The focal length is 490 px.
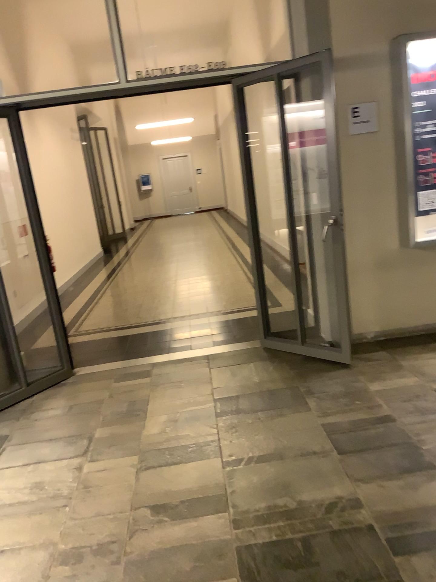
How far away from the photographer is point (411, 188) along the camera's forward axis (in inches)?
143

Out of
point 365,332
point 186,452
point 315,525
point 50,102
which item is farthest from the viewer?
point 365,332

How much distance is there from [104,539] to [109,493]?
309mm

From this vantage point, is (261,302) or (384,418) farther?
(261,302)

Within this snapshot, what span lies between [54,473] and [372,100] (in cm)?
326

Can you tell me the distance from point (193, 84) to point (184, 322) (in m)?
2.25

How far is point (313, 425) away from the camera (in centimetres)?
276

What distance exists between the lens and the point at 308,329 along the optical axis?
378 cm

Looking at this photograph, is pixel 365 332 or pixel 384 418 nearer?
pixel 384 418

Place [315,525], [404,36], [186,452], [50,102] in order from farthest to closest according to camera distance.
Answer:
[50,102], [404,36], [186,452], [315,525]

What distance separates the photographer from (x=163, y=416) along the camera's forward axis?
310 cm

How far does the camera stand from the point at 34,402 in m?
3.53

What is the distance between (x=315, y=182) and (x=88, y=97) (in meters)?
1.84

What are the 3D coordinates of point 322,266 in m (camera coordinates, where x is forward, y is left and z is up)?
(3.44, -0.75, 0.13)

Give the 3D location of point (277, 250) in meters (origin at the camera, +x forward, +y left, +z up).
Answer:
(4.61, -0.57, 0.33)

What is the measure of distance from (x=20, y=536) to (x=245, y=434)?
4.03 feet

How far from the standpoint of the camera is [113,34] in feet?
11.6

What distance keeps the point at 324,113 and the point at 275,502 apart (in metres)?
2.62

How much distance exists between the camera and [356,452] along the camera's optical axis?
2463mm

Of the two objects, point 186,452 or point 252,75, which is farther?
point 252,75

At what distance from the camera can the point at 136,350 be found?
14.4 ft

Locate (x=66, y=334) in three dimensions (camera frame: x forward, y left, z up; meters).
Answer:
(4.46, 1.39, -0.46)

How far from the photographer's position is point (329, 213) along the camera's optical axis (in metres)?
3.55
